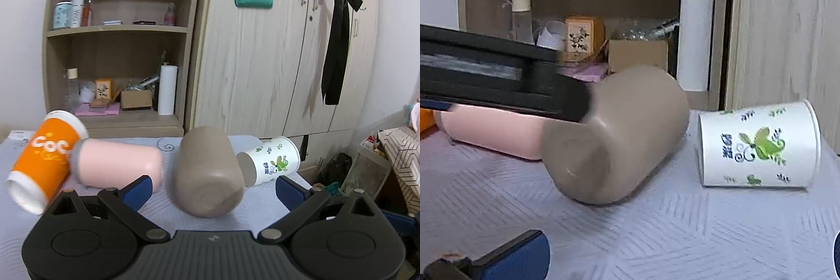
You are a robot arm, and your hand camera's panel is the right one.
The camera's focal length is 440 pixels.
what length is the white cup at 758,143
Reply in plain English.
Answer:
My estimate is 87 millimetres.
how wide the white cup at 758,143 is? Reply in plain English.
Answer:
roughly 61 millimetres
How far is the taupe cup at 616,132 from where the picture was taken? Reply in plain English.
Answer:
That's 278 millimetres.
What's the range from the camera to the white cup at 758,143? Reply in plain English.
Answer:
310 millimetres.
